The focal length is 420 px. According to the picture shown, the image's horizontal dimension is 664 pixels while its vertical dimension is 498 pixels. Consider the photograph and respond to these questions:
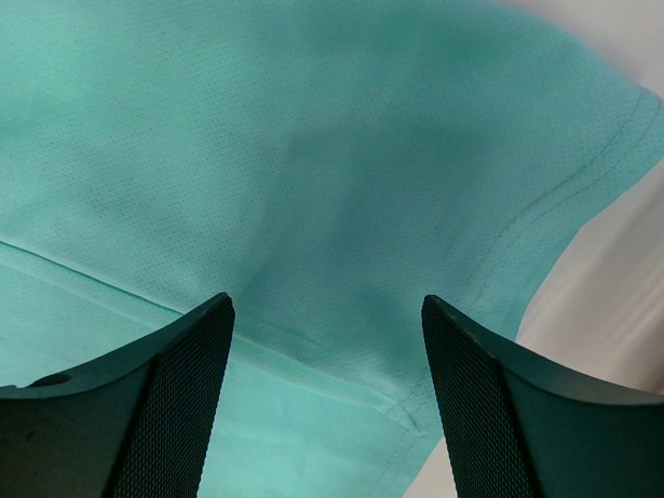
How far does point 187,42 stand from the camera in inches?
5.20

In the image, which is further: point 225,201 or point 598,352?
point 598,352

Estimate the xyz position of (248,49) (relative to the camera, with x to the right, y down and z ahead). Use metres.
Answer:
(-0.026, -0.063, 0.132)

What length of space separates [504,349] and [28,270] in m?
0.172

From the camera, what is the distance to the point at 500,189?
5.81 inches

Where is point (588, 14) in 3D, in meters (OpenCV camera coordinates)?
(0.079, -0.072, 0.129)

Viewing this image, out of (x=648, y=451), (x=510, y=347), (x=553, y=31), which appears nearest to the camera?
(x=648, y=451)

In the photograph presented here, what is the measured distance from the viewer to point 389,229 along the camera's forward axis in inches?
6.02

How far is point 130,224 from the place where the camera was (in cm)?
15.5

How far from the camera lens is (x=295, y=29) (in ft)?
0.427

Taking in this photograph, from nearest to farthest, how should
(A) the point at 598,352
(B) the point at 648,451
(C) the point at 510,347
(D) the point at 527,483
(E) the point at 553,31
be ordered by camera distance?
1. (B) the point at 648,451
2. (D) the point at 527,483
3. (C) the point at 510,347
4. (E) the point at 553,31
5. (A) the point at 598,352

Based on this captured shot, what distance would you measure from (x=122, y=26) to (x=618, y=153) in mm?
165

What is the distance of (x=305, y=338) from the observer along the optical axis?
16.8 cm

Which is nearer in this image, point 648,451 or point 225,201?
point 648,451

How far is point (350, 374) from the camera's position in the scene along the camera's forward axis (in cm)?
17.3

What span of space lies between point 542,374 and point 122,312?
154mm

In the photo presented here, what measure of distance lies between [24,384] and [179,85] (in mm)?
148

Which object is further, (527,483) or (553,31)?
(553,31)

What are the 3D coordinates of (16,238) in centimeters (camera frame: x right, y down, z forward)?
(-11.9, -0.4, 15.8)

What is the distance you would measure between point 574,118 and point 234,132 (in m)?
0.112

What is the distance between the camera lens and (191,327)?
4.21 inches

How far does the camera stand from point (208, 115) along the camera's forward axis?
0.460 ft

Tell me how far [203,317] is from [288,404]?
3.37 inches
